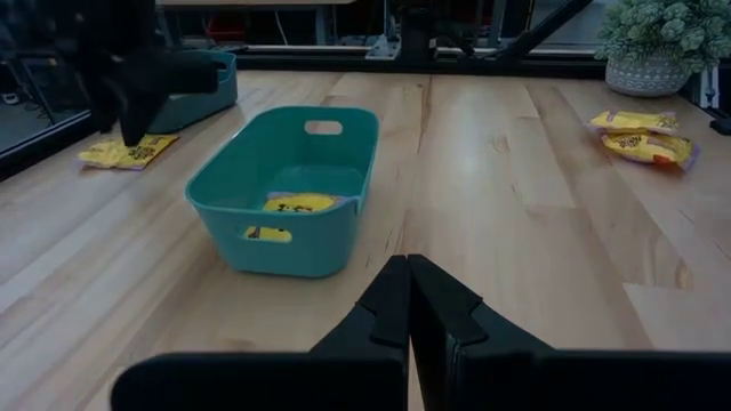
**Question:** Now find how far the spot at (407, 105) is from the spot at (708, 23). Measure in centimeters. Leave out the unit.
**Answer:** 33.3

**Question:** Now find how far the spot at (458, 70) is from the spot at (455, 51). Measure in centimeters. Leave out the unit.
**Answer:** 5.3

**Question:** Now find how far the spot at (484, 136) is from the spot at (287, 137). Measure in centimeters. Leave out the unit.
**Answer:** 21.1

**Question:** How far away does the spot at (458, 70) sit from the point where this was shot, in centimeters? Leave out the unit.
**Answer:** 58.2

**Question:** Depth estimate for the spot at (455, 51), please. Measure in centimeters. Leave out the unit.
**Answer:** 61.4

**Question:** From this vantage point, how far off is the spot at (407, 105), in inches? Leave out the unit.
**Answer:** 19.0

